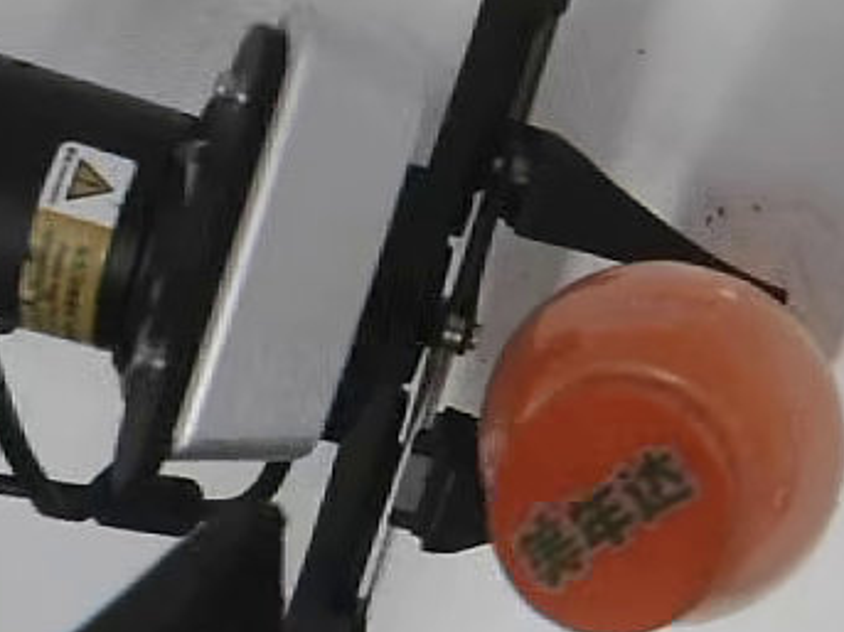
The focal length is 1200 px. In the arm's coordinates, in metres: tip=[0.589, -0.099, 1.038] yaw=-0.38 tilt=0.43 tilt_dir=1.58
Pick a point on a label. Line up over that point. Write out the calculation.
Label: at (87, 185)
Spot straight below the gripper: (611, 555)
Gap right in the image ≈ -0.120 m
Gap up in the image ≈ 0.054 m
Image right, in the arm's axes = (cos(yaw), sin(yaw)) = (cos(-0.38), sin(-0.38)) = (0.929, -0.371)
Image up, in the arm's axes = (-sin(yaw), cos(yaw)) = (0.371, 0.929)
Move = gap right × image right + gap up × image up = -0.120 × (0.929, -0.371) + 0.054 × (0.371, 0.929) = (-0.091, 0.095) m
New position = tip + move = (0.589, -0.099) + (-0.091, 0.095) = (0.498, -0.004) m
Distance to move = √((-0.091)² + 0.095²) = 0.132 m
Lined up before the move (within 0.02 m)? 0.132 ≥ 0.02, so no
